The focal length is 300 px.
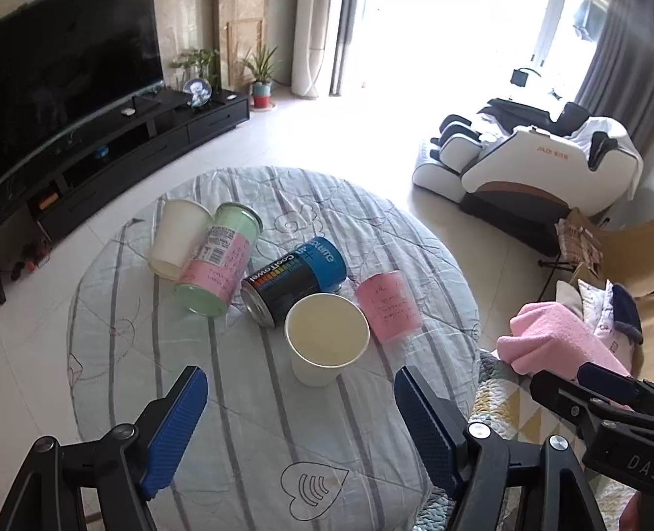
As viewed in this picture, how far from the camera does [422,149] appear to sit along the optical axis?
5.977 feet

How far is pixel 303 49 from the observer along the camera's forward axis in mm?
2099

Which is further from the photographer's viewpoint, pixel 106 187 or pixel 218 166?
pixel 218 166

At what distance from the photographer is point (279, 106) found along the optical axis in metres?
2.266

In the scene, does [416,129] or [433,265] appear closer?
[433,265]

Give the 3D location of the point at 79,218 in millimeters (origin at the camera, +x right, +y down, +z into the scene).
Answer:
(-1314, -290, 1210)

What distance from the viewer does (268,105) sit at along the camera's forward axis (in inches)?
86.49

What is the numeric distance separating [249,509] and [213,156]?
6.105 ft

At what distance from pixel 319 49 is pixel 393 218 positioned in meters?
2.385

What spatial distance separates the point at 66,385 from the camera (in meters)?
0.780

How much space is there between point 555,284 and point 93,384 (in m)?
1.975

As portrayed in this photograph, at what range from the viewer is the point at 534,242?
162.8 cm

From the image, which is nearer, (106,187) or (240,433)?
(240,433)

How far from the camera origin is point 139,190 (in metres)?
1.453

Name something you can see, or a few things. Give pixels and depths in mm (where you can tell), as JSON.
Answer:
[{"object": "blue-and-black can", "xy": [293, 278], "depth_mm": 316}, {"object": "TV", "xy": [35, 94]}, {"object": "green-and-pink jar", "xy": [220, 260], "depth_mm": 312}, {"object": "pink cup", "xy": [387, 305], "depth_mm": 320}, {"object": "black stand", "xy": [148, 129], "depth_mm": 1348}, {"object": "round cloth-covered table", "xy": [256, 457], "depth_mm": 247}]

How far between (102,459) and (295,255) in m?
0.291

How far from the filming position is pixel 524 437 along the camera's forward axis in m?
0.588

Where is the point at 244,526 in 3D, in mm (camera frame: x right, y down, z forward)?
(-73, 248, 199)
